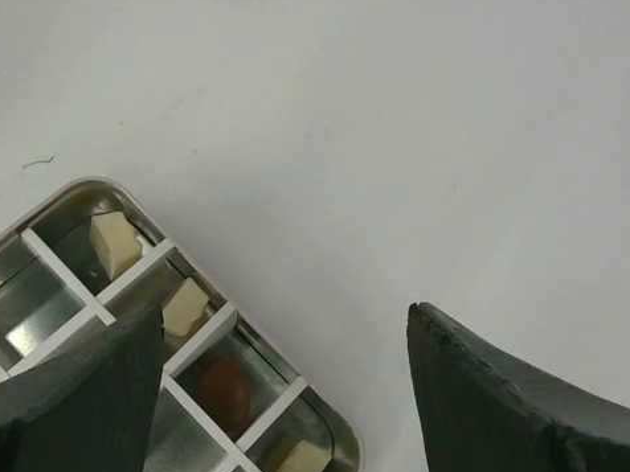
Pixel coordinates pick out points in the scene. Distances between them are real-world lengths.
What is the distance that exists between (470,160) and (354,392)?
166mm

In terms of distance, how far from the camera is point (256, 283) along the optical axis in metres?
0.314

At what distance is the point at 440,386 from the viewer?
0.382 feet

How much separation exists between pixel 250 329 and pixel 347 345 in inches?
2.85

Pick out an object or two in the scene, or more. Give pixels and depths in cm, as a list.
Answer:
- divided box [347, 452]: 26.0 cm

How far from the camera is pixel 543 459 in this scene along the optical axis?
0.070 metres

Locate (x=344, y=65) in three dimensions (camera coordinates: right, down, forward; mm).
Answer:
(18, -109, 368)

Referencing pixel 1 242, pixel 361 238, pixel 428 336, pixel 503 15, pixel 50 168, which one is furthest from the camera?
pixel 503 15

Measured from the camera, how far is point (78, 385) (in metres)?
0.088

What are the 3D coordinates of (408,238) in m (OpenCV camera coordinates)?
(0.055, 0.002, 0.345)

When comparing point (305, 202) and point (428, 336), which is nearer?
point (428, 336)

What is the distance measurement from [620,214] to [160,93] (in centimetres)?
30.8

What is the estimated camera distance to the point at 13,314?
10.79 inches

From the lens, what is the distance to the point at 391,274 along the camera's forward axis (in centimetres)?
33.6

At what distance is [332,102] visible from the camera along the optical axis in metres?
0.358

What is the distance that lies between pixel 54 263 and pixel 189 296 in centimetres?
6.2

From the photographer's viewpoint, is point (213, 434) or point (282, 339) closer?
point (213, 434)

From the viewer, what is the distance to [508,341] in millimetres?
344
